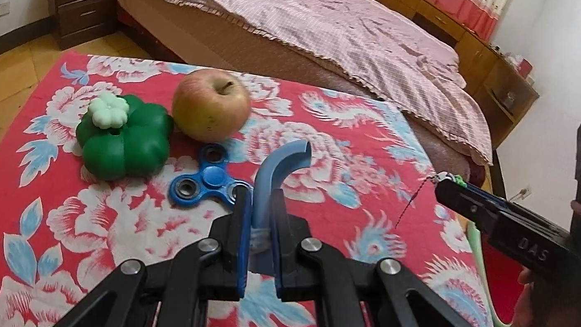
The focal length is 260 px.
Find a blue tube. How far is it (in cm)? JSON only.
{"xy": [292, 156], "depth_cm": 13.1}
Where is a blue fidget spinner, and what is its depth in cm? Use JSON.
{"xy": [212, 181], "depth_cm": 20.6}
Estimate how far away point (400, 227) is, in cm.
23.3
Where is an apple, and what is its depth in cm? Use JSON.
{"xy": [212, 106], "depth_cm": 20.6}
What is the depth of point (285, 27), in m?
0.765
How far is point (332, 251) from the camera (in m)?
0.074
